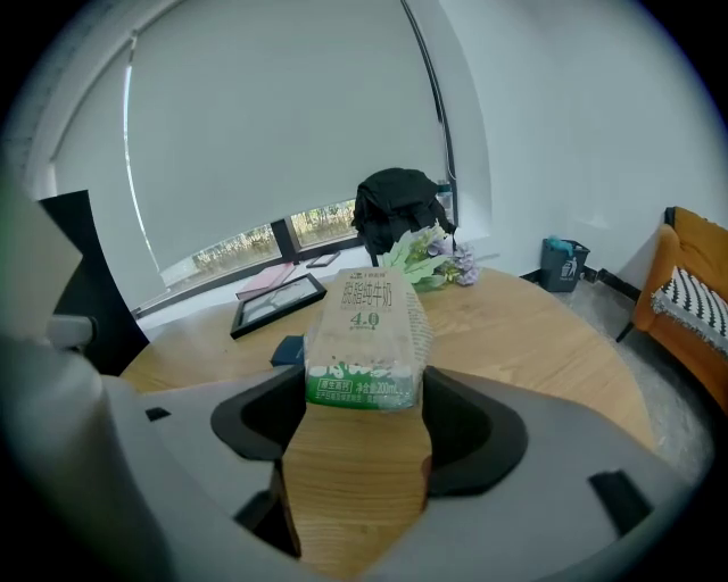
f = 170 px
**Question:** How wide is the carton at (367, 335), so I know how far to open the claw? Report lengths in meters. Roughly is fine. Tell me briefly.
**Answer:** To grasp the carton at (367, 335), the gripper must open about 0.08 m.

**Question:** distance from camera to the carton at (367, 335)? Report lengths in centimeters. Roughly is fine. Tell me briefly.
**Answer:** Seen from the camera, the carton at (367, 335) lies at a depth of 9 cm.

